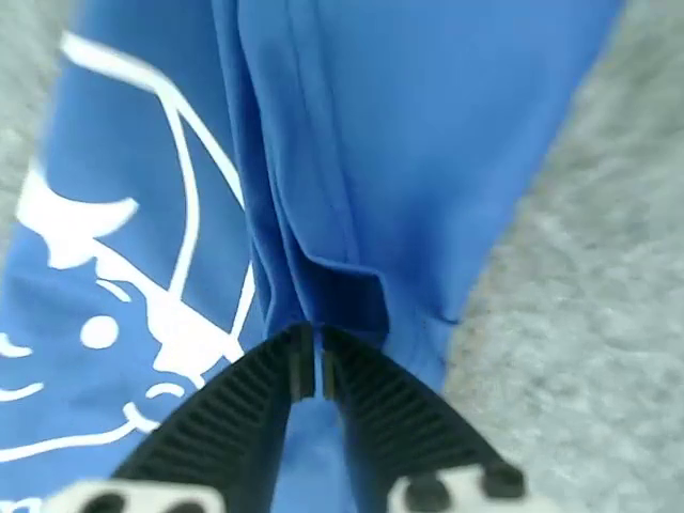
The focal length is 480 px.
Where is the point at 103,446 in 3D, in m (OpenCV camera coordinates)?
(-0.075, 0.059, 0.152)

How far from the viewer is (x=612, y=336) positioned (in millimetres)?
159

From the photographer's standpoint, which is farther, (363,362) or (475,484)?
(363,362)

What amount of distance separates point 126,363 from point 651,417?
0.581ft

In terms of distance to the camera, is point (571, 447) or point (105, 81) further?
point (571, 447)

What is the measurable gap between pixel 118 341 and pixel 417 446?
0.099 meters

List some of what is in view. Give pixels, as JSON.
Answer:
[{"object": "blue shirt", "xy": [429, 129]}]

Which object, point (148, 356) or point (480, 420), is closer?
point (148, 356)

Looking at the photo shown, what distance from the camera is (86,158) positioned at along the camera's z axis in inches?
5.10

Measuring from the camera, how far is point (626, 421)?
170 millimetres

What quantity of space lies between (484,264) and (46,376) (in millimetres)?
136

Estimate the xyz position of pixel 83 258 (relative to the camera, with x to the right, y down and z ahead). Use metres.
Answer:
(-0.072, 0.000, 0.136)

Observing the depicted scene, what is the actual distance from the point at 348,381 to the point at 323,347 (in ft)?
0.059

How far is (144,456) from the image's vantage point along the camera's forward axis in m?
0.084

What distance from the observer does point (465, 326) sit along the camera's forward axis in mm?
158

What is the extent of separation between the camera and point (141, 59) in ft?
0.406

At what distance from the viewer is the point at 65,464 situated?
153mm

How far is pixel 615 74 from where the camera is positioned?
13.3 cm
